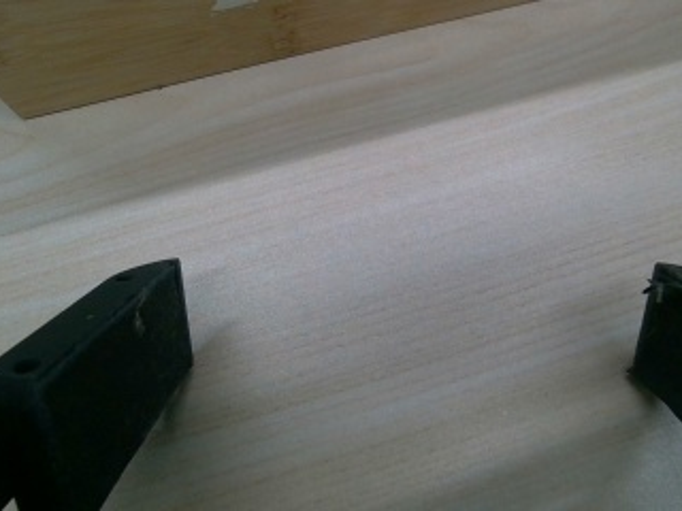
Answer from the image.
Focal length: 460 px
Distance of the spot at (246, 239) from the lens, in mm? 109
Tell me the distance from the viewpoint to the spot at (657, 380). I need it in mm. 79
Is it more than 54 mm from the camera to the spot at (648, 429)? yes
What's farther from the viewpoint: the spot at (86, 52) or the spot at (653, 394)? spot at (86, 52)
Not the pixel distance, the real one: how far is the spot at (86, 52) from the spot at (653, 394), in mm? 151
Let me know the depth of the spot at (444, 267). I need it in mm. 103
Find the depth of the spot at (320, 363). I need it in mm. 95
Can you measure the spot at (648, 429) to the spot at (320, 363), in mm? 65
